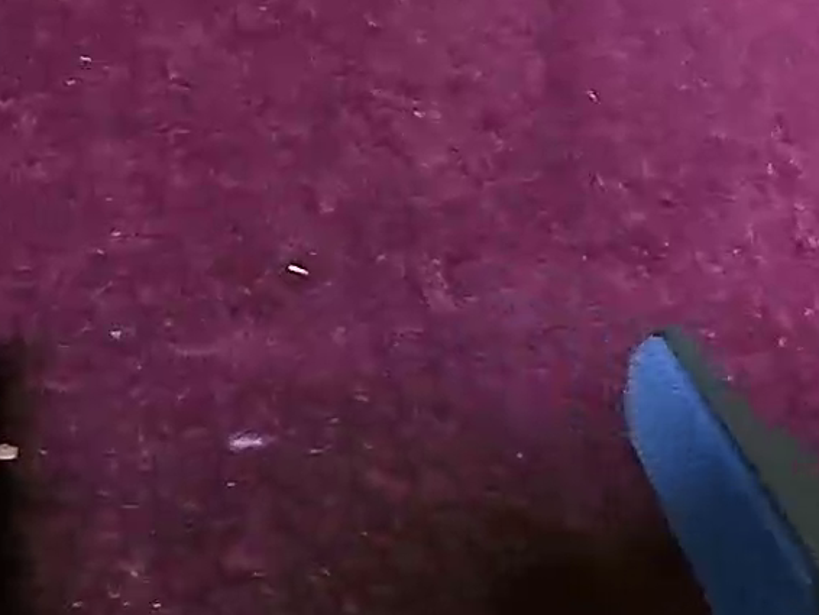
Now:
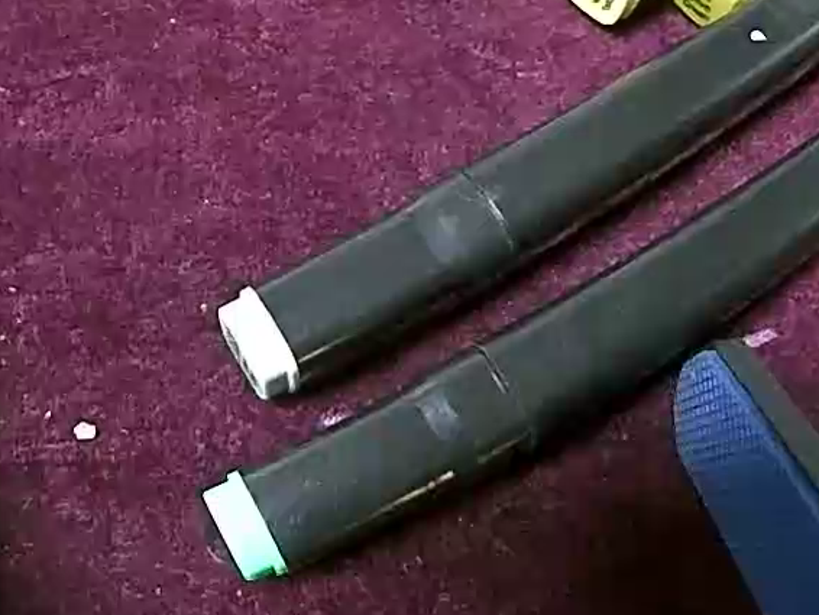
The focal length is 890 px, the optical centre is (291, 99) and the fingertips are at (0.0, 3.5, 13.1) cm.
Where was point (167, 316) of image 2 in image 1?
[80, 341]
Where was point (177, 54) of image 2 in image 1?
[92, 91]
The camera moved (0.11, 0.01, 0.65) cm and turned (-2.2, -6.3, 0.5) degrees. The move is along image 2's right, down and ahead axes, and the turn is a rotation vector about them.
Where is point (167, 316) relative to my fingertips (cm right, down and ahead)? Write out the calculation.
Match in image 1: (80, 341)
Lens distortion: too large to triangulate
Depth by eye: about 11.6 cm
Right of the camera = (x - centre x) * depth / focal length = (167 - 291) * 11.6 / 890 = -1.6 cm
Down from the camera = (y - centre y) * depth / focal length = (316 - 99) * 11.6 / 890 = 2.8 cm
From the fingertips = (right, down, depth) - fingertips = (-1.6, 2.8, 11.6) - (0.0, 3.5, 13.1) = (-1.6, -0.7, -1.5) cm
Would closing now pinch that exact spot? yes
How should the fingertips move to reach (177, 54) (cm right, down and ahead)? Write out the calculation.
Match in image 1: (92, 91)
Lens distortion: too large to triangulate
Depth by eye: about 14.1 cm
Right of the camera = (x - centre x) * depth / focal length = (177 - 291) * 14.1 / 890 = -1.8 cm
Down from the camera = (y - centre y) * depth / focal length = (54 - 99) * 14.1 / 890 = -0.7 cm
From the fingertips = (right, down, depth) - fingertips = (-1.8, -0.7, 14.1) - (0.0, 3.5, 13.1) = (-1.8, -4.2, 1.0) cm
Would closing now pinch that exact spot? no
